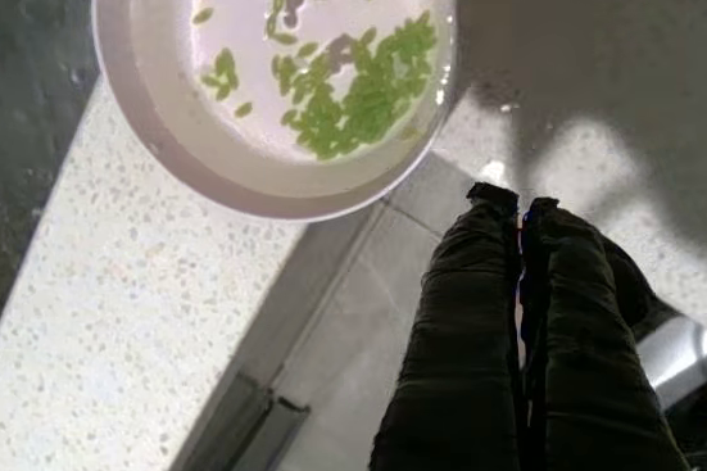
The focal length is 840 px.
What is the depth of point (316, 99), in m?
0.299
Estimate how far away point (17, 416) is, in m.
0.386
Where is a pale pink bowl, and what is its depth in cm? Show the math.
Pixel: (153, 91)
Opposite edges: (94, 7), (456, 37)
Apparent size = √((456 - 94)² + (37 - 7)²) = 363 px
Actual size ≈ 12.3 cm
Depth = focal length × actual size / apparent size = 840 × 12.3 / 363 = 28.5 cm
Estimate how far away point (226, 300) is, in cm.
34.6
